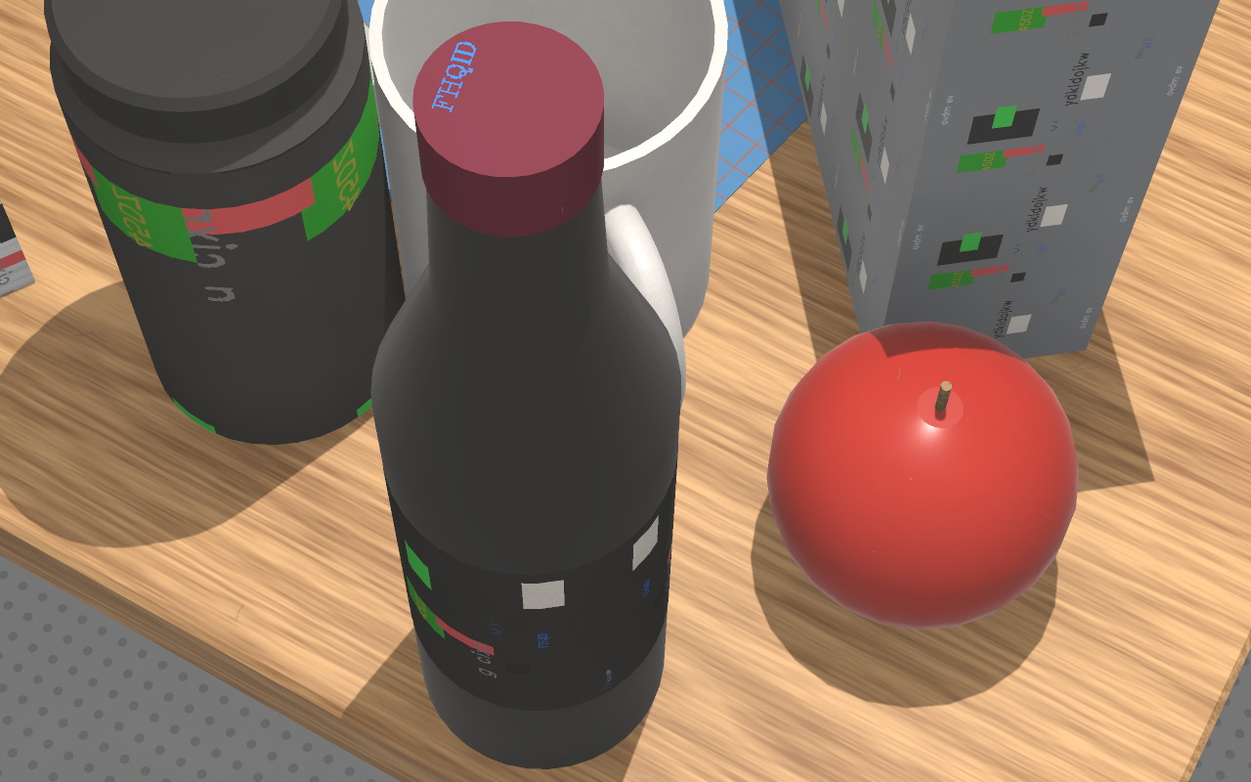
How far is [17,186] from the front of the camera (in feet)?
2.024

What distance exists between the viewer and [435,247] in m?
0.375

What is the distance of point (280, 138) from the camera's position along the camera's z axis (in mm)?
466

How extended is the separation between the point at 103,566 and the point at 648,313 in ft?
0.673

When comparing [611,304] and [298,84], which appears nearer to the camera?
[611,304]

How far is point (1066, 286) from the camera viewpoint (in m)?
0.561

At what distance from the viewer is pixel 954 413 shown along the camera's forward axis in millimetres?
508

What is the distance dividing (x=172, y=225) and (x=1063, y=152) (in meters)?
0.200

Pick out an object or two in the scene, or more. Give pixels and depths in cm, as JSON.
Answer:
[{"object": "bottle", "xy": [528, 414], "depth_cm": 39.8}]

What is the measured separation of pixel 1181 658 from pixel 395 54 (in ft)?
0.799

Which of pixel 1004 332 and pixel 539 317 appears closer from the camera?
pixel 539 317

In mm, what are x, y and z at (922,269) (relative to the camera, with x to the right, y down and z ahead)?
(72, -30, 542)

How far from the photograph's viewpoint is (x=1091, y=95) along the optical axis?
1.600 feet

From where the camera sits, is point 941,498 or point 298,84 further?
point 941,498

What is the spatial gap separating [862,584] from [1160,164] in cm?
17.9

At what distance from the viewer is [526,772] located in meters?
0.537

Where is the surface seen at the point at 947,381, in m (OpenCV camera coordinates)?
(0.072, -0.002, 0.500)

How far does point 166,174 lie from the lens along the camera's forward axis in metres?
0.466
